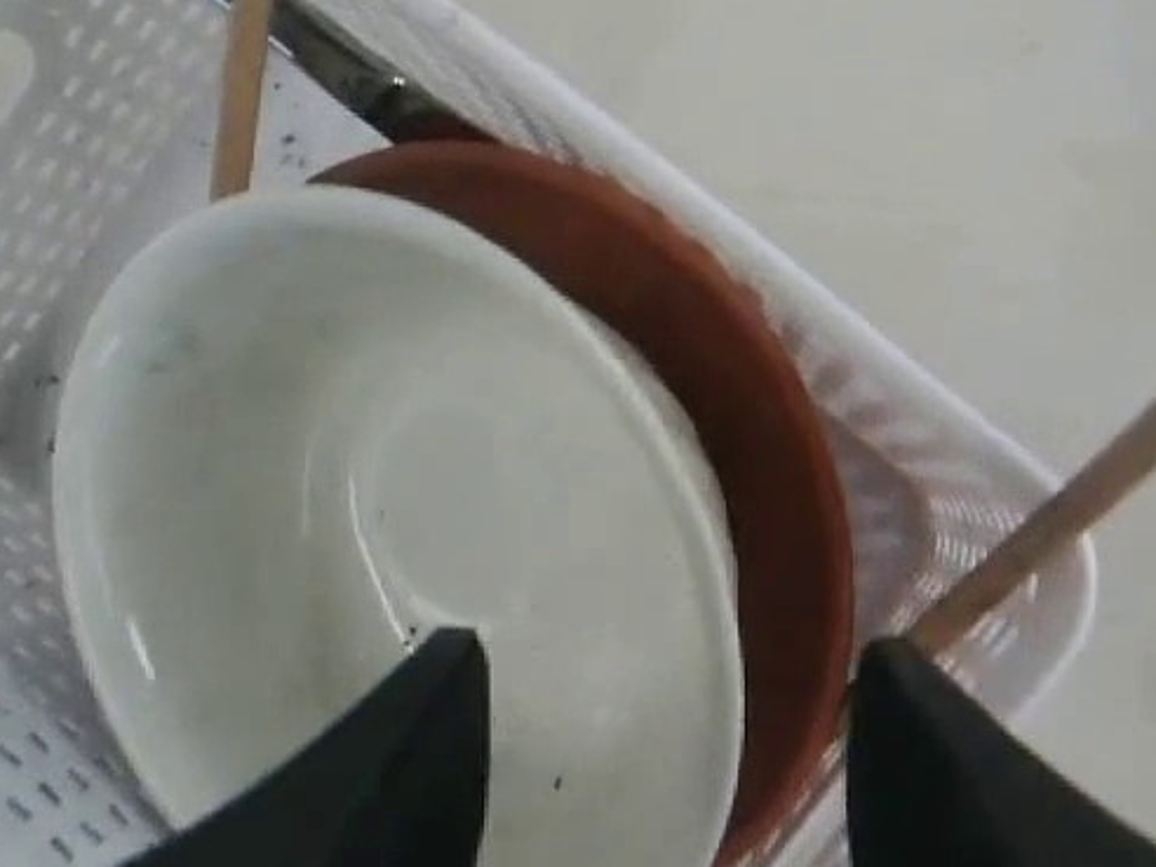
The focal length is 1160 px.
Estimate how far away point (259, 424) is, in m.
0.210
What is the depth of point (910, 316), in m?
0.250
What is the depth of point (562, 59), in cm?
26.2
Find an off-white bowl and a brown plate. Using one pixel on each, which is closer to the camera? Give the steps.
Off-white bowl: pixel (365, 520), depth ~ 22.6 cm
Brown plate: pixel (715, 358), depth ~ 19.0 cm
Depths: 19.0 < 22.6
Closer: brown plate
